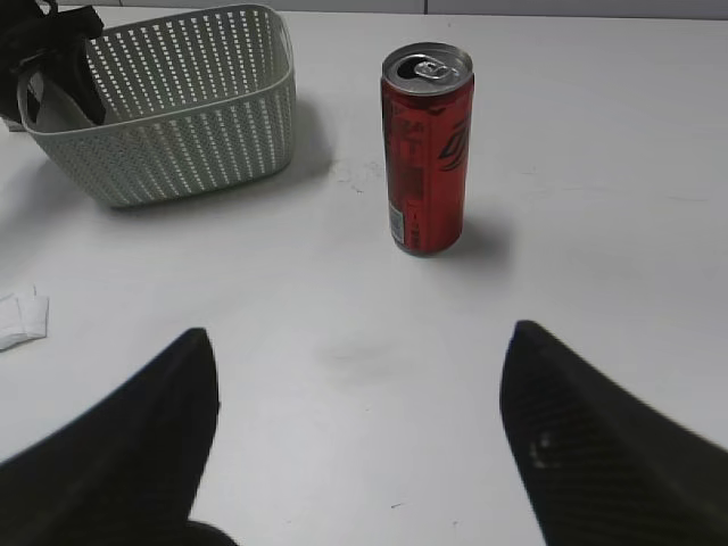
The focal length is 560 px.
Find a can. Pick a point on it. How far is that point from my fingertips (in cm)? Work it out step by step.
Where the fingertips would meet: at (361, 369), depth ≈ 12.1 cm
Can: at (428, 79), depth ≈ 30.6 cm
Forward = object depth - fingertip depth = 30.6 - 12.1 = 18.5 cm
Right of the fingertips ≈ 3.5 cm
Down from the fingertips ≈ -12.0 cm
Straight-line distance = √(forward² + right² + down²) = √(18.5² + 3.5² + (-12.0)²) = 22.3 cm
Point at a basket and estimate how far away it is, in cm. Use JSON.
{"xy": [196, 85], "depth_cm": 53.2}
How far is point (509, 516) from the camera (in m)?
0.285
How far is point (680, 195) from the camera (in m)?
0.418
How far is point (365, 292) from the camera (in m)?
0.386
